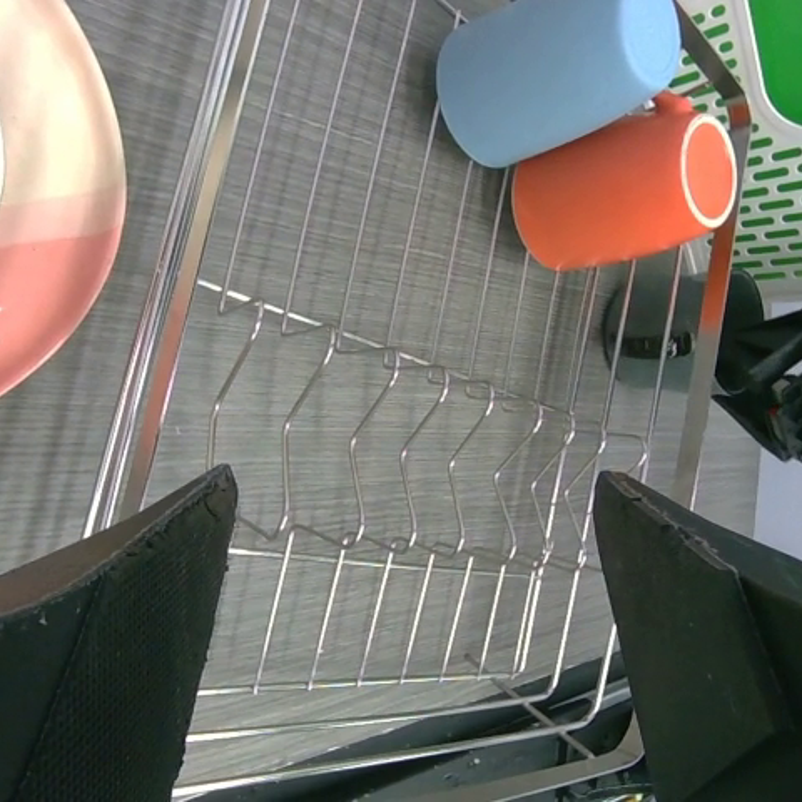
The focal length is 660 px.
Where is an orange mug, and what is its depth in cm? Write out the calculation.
Pixel: (644, 184)
Opposite edges: (524, 242), (729, 140)
Span in pixels = √((729 − 524)² + (242 − 140)²) = 229 px
True span ≈ 12.0 cm
Distance from the camera = focal length × true span ÷ span in pixels = 660 × 12.0 ÷ 229 = 34.6 cm
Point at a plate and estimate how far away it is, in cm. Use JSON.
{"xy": [27, 288], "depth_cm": 24.3}
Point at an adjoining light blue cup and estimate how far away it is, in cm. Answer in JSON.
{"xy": [537, 74], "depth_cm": 30.7}
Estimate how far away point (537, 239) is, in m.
0.385
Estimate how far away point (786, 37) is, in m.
0.476
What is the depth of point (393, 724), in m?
0.382
